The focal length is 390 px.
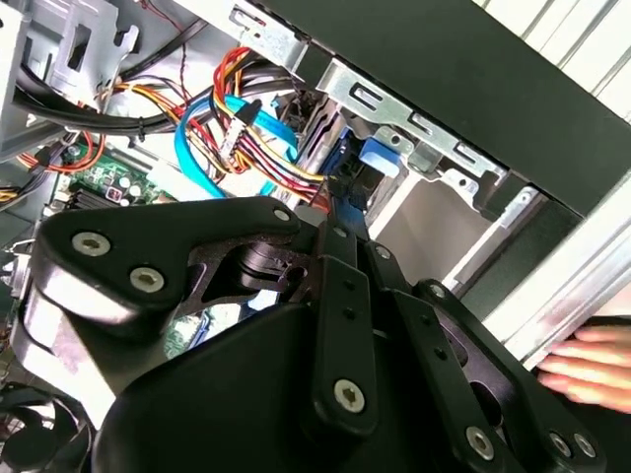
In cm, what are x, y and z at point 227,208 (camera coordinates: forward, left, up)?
(10.2, 2.3, 0.7)

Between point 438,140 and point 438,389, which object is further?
point 438,140

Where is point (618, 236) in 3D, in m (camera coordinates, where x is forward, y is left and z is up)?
(0.368, -0.291, -0.001)

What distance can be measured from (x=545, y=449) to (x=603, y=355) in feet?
1.266

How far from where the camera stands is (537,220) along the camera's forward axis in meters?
0.161

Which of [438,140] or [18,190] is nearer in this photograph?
[438,140]

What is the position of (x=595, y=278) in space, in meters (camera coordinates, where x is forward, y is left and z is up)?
(0.390, -0.285, -0.044)

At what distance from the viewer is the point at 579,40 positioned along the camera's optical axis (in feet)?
0.958

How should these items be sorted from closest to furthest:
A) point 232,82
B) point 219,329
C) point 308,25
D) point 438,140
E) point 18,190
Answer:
point 308,25 < point 438,140 < point 232,82 < point 18,190 < point 219,329

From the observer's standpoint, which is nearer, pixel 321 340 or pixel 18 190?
pixel 321 340

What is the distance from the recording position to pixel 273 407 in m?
0.065

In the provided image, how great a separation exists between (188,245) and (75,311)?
24 mm

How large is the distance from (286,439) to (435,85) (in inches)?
4.80

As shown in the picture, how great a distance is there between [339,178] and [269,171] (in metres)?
0.029

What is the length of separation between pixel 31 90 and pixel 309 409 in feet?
0.694

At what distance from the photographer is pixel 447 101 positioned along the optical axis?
0.138 metres

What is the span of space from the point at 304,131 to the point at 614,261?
0.342m

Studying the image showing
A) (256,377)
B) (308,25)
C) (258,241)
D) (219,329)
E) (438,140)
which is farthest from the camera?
(219,329)

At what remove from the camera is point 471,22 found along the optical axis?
127 mm

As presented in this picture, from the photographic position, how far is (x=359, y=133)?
0.162 m

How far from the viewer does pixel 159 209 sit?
0.088 m

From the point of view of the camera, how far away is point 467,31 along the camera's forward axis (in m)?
0.128

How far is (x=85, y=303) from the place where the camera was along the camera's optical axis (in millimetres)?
65
